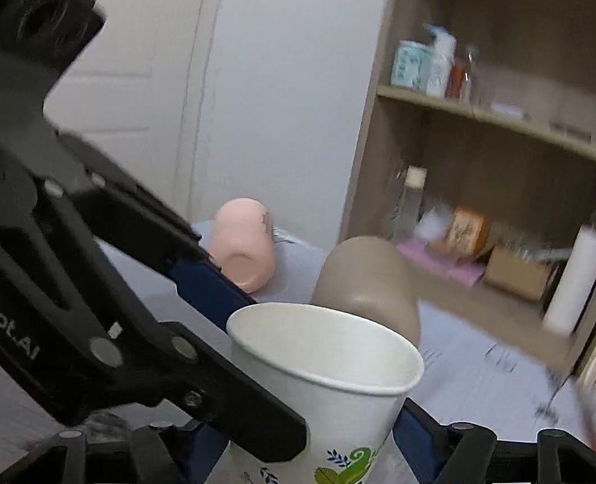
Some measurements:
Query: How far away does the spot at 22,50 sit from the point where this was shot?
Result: 10.8 centimeters.
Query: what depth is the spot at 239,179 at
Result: 146.7 centimeters.
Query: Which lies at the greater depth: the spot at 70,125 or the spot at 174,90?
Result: The spot at 174,90.
